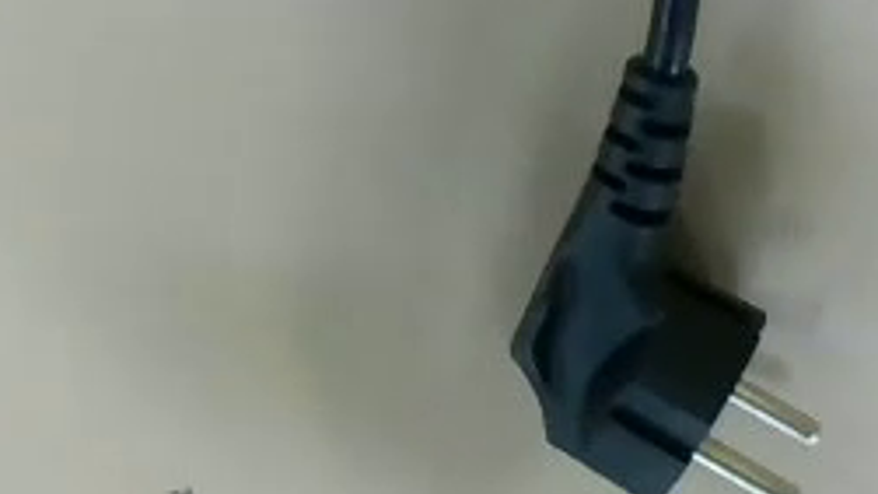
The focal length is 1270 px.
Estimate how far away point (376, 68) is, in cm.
20.3
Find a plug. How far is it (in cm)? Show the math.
Location: (634, 352)
Edge pixels: (514, 354), (712, 284)
Apparent size = sqrt((712 - 514)^2 + (354 - 284)^2) = 210 px
Physical size ≈ 3.3 cm
Distance = focal length * physical size / apparent size = 1270 * 3.3 / 210 = 20.0 cm
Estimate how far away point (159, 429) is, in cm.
22.8
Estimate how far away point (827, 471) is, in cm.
22.5
